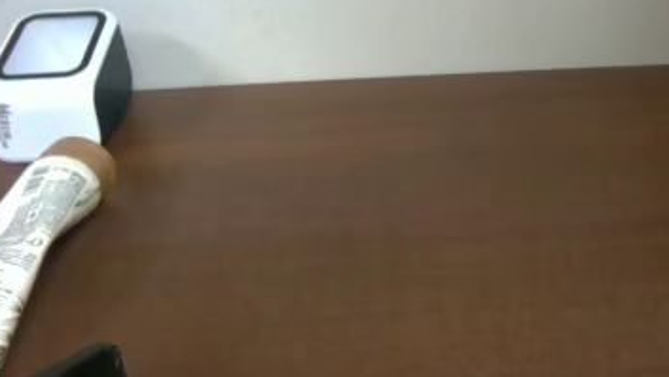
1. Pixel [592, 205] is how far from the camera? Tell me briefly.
Depth: 41cm.
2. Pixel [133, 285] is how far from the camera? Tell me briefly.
Depth: 39cm.
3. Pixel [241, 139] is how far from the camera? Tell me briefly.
Depth: 54cm.
